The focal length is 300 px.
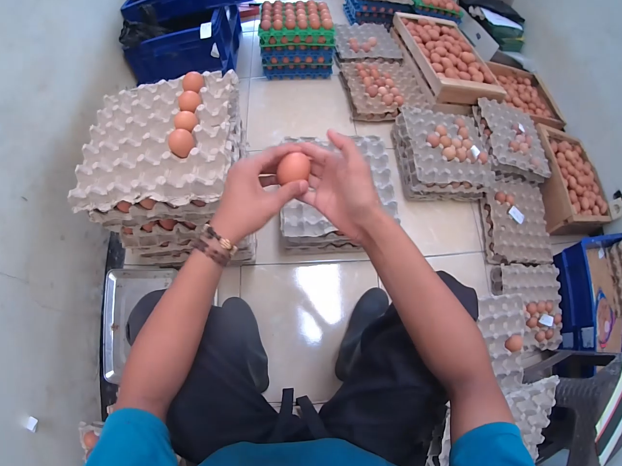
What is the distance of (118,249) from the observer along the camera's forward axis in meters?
0.79

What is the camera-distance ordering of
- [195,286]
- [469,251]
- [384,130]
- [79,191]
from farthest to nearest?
[384,130]
[469,251]
[79,191]
[195,286]

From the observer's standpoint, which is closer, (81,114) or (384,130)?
(81,114)

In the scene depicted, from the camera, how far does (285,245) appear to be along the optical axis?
32.72 inches

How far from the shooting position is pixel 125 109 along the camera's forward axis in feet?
1.59

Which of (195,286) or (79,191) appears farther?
(79,191)

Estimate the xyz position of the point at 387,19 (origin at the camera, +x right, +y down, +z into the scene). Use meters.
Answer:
(0.433, -1.094, 1.215)

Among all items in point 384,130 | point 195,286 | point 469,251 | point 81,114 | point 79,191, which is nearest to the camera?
point 195,286

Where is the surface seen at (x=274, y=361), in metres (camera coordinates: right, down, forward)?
(-0.092, 0.349, 0.747)

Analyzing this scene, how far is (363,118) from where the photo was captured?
1.03 metres

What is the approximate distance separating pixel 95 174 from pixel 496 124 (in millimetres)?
1196

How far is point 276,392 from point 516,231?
911 millimetres

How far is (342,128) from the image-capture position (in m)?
1.05

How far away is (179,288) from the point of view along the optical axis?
0.30 metres

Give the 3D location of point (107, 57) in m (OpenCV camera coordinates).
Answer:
(-0.603, -0.540, 0.626)

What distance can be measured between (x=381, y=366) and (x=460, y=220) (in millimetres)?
736

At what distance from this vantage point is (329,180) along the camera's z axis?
1.218 ft

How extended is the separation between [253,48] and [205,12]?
1.542ft

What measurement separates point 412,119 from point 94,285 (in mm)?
1097

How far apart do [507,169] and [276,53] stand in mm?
995

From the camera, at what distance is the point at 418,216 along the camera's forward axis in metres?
0.93

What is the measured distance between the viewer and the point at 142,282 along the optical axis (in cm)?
70.2
